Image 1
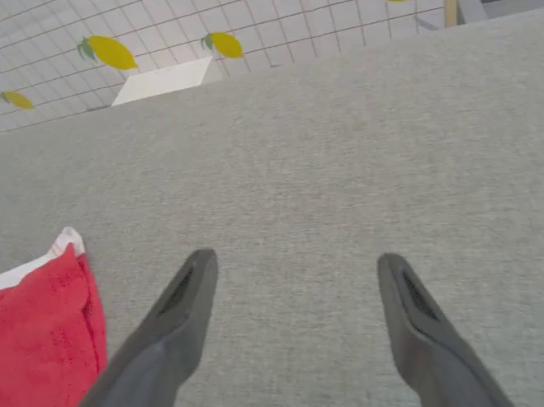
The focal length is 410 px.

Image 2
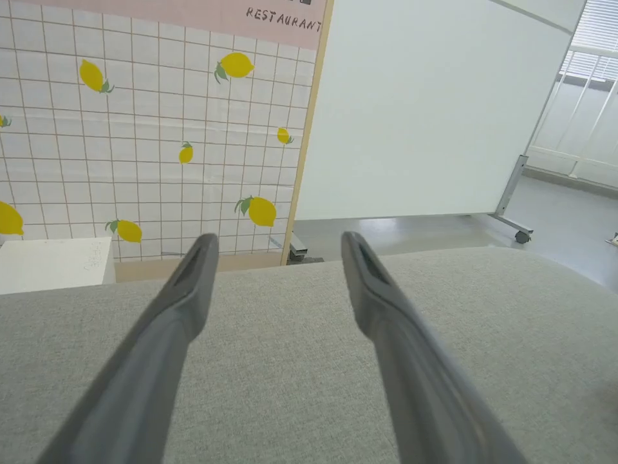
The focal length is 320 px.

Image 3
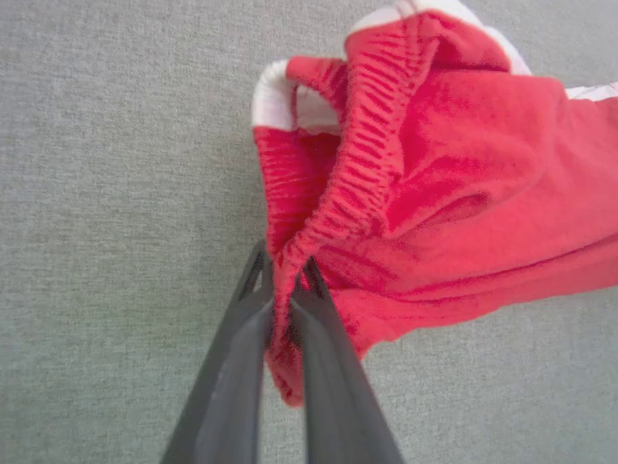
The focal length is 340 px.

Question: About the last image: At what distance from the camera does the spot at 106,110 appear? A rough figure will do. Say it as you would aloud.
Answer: Twelve centimetres.

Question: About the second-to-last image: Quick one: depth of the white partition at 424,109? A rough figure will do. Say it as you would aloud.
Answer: One hundred twelve centimetres.

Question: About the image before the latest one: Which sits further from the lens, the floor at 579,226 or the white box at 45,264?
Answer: The floor.

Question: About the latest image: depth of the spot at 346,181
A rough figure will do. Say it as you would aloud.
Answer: Nine centimetres.

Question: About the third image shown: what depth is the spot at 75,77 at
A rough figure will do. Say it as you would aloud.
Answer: Twelve centimetres.

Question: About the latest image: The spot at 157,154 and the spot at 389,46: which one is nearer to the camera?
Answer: The spot at 389,46.

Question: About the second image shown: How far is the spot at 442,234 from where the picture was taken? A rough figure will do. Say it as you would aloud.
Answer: One hundred forty-one centimetres.

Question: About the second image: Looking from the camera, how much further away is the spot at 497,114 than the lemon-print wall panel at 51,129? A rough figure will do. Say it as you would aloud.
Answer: Seventy-five centimetres.

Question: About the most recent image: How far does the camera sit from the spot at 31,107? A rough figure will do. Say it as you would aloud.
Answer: Eleven centimetres.

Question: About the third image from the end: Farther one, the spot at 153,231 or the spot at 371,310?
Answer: The spot at 153,231.

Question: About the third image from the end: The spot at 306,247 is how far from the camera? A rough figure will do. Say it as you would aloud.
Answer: Nineteen centimetres.

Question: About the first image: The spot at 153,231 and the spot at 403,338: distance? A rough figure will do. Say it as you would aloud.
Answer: Eighteen centimetres.

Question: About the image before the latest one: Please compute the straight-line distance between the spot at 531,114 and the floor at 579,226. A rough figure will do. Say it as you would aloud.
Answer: Eighty-one centimetres.

